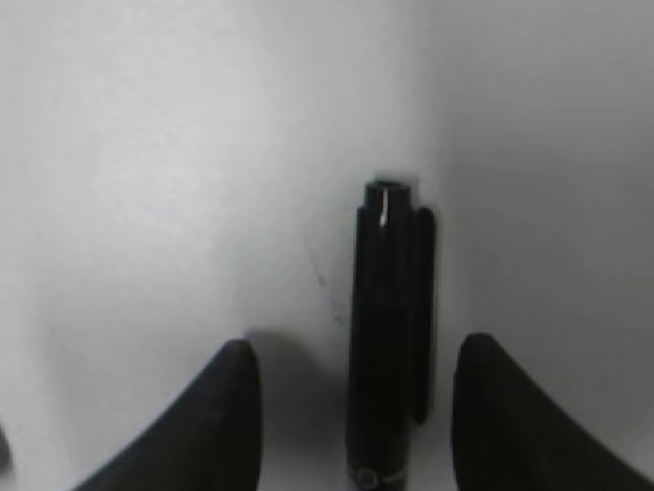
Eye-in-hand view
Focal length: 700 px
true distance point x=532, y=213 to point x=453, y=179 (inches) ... 0.6
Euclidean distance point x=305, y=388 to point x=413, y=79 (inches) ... 2.2
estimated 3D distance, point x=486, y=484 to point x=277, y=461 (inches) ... 1.7
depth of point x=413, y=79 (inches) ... 4.4
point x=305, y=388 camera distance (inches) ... 4.9
